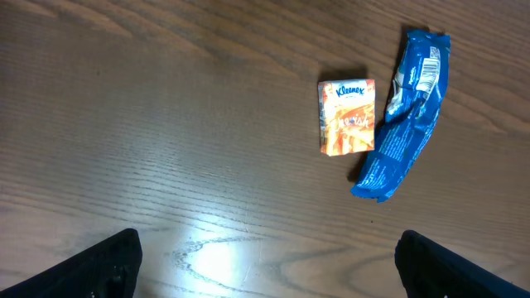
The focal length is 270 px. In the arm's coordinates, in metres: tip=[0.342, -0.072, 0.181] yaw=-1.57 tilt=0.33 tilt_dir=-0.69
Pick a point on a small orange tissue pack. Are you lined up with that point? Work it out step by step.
Small orange tissue pack: pixel (346, 96)
Going straight down, the gripper lands at: (225, 146)
Offset right in the picture: about 0.115 m
Offset up in the picture: about 0.051 m
Picture right, in the arm's axes = (cos(yaw), sin(yaw)) = (cos(-1.57), sin(-1.57)) = (0.001, -1.000)
Picture up, in the arm's axes = (-sin(yaw), cos(yaw)) = (1.000, 0.001)
Move = offset right * picture right + offset up * picture up = 0.115 * (0.001, -1.000) + 0.051 * (1.000, 0.001) = (0.051, -0.115) m
Goal = tip + move = (0.342, -0.072) + (0.051, -0.115) = (0.393, -0.187) m
Distance to move = sqrt(0.051^2 + (-0.115)^2) = 0.126 m
Lined up (within 0.02 m)? 0.126 >= 0.02, so no
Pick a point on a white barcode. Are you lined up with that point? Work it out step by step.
White barcode: pixel (429, 74)
Going straight down, the gripper lands at: (225, 146)
Offset right in the picture: about 0.205 m
Offset up in the picture: about 0.074 m
Picture right, in the arm's axes = (cos(yaw), sin(yaw)) = (cos(-1.57), sin(-1.57)) = (0.001, -1.000)
Picture up, in the arm's axes = (-sin(yaw), cos(yaw)) = (1.000, 0.001)
Move = offset right * picture right + offset up * picture up = 0.205 * (0.001, -1.000) + 0.074 * (1.000, 0.001) = (0.074, -0.205) m
Goal = tip + move = (0.342, -0.072) + (0.074, -0.205) = (0.416, -0.277) m
Distance to move = sqrt(0.074^2 + (-0.205)^2) = 0.218 m
Lined up (within 0.02 m)? 0.218 >= 0.02, so no
